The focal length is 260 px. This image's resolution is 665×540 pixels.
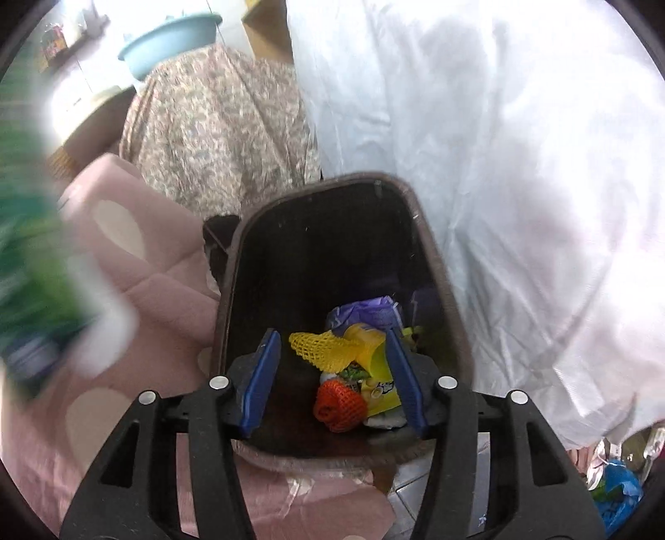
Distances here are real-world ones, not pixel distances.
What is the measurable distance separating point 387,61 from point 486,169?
0.155 m

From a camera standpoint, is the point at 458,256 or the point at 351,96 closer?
the point at 458,256

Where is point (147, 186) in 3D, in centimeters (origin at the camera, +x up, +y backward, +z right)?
(8.4, -20.2, -19.1)

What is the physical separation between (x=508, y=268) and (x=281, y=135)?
2.240 feet

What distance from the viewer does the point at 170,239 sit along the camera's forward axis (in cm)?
22.9

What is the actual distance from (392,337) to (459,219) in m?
0.159

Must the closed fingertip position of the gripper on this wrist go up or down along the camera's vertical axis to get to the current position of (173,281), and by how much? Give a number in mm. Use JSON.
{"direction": "up", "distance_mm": 25}

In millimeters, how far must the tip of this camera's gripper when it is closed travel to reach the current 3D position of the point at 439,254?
125

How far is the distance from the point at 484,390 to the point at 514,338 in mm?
122

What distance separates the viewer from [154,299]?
0.159 metres

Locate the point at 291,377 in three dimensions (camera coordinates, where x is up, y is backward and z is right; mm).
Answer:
(-152, -331, -58)

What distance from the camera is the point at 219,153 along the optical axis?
1.933 feet

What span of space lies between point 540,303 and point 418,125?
191 millimetres

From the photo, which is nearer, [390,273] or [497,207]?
[497,207]

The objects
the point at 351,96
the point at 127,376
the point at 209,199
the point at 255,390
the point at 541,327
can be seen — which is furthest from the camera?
the point at 209,199

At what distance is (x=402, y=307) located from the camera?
0.445m

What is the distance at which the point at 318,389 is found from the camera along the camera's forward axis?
14.25 inches

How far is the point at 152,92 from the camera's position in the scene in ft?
1.306

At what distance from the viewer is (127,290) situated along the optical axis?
0.133 metres

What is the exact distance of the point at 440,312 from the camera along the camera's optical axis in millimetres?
194

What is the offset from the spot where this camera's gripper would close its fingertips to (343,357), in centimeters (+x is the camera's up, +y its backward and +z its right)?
(-9.8, -24.1, 1.4)

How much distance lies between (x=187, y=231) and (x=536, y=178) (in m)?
0.330

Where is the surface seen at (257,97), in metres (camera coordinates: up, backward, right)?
(0.458, -0.550, -0.203)

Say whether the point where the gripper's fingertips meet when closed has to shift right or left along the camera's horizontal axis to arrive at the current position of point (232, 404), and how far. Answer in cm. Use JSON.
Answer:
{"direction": "left", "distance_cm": 3.3}

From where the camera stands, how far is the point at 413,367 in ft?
0.278

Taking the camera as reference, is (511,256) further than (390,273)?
No

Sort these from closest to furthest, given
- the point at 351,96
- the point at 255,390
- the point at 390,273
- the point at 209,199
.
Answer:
the point at 255,390 → the point at 351,96 → the point at 390,273 → the point at 209,199
